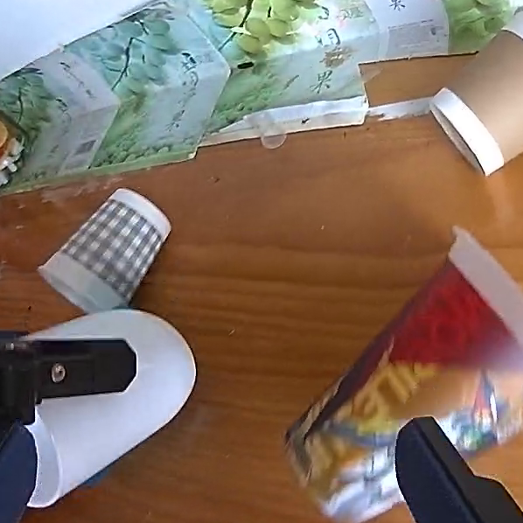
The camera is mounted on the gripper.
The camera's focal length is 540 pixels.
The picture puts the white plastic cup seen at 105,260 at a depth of 14 inches.
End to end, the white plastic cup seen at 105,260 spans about 4 inches.
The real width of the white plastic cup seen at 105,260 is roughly 2 inches.
